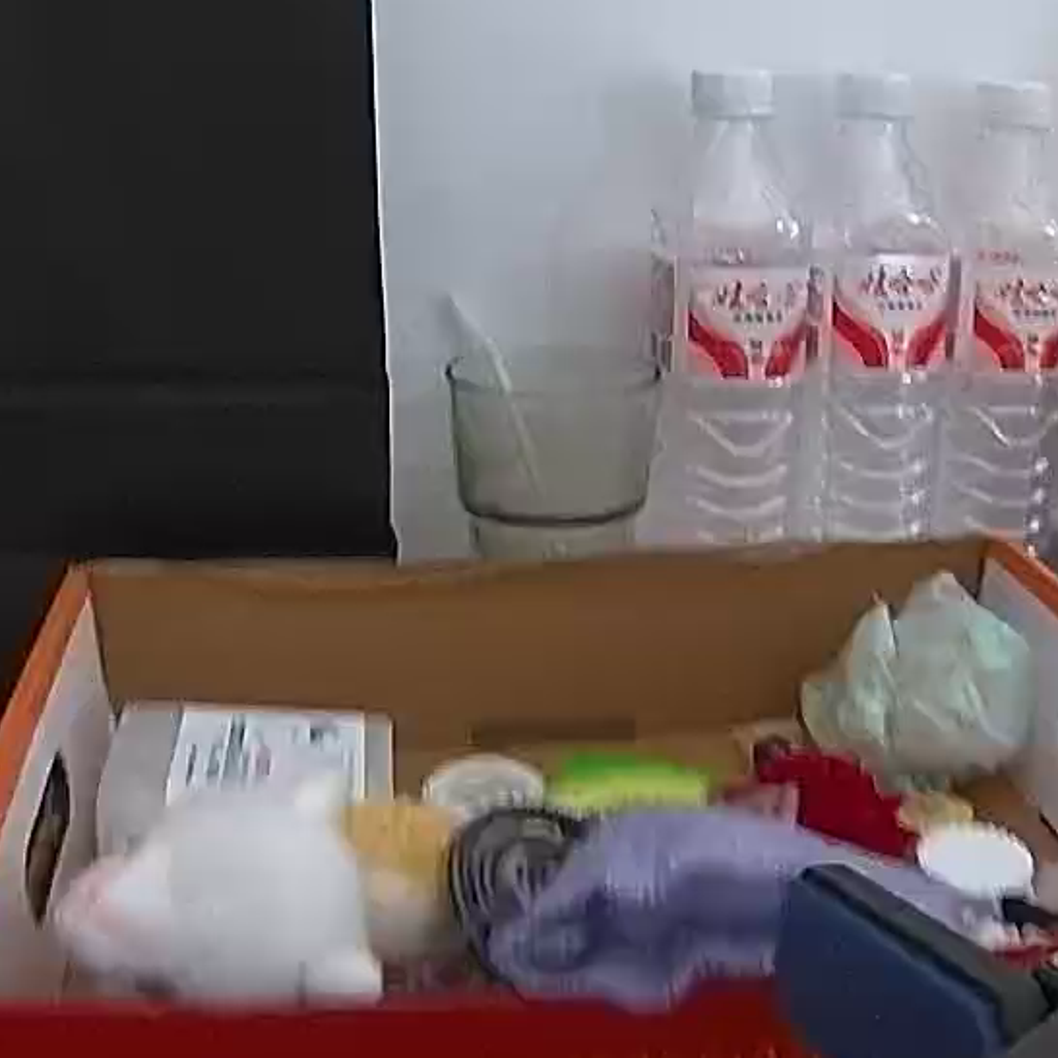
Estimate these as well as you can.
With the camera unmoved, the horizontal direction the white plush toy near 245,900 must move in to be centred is right.
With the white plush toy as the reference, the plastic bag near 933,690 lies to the right in the picture.
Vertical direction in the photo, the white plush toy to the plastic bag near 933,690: up.
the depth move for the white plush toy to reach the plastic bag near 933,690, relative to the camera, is farther
